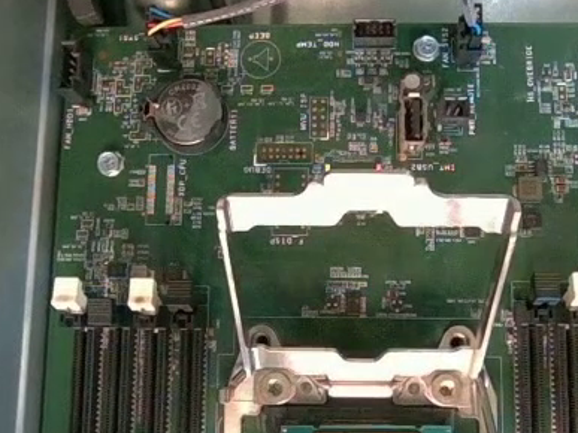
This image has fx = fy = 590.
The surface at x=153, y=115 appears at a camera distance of one hundred seventy-seven millimetres.
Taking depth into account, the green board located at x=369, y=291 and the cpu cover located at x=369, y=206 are fifty-five millimetres apart.
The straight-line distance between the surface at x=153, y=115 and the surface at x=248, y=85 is thirty millimetres.
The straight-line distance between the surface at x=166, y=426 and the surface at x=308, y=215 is eighty-two millimetres.
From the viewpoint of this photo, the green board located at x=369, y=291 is one hundred sixty-eight millimetres away.
